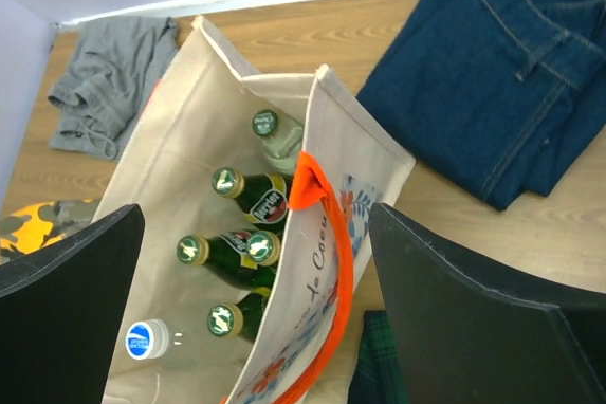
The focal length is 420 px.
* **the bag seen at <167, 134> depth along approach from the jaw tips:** 17.1 centimeters.
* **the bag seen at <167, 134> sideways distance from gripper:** 8.3 centimeters to the left.
